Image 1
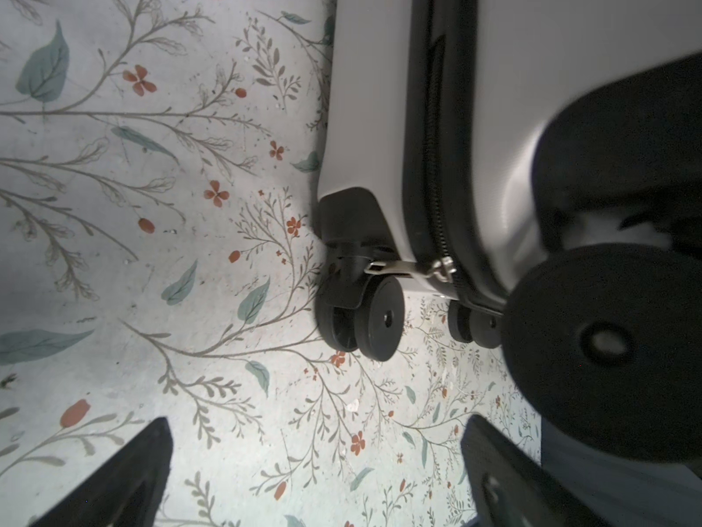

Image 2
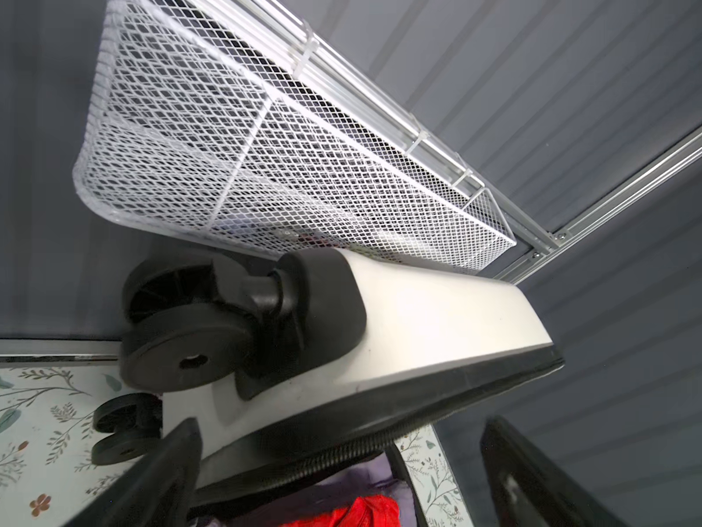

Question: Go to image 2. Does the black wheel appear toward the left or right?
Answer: left

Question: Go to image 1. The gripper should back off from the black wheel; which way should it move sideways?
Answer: left

